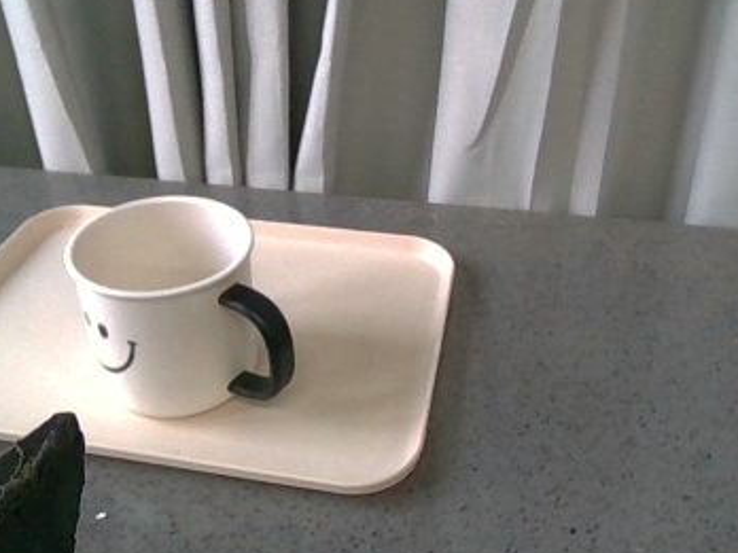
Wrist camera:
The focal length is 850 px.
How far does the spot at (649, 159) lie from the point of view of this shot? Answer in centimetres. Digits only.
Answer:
61
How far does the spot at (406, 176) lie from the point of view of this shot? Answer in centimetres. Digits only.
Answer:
65
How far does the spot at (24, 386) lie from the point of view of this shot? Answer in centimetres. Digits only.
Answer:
46
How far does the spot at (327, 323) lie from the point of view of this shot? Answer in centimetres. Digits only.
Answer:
51
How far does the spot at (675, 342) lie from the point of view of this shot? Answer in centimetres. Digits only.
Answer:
50
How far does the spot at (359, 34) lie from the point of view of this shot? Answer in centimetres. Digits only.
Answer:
58
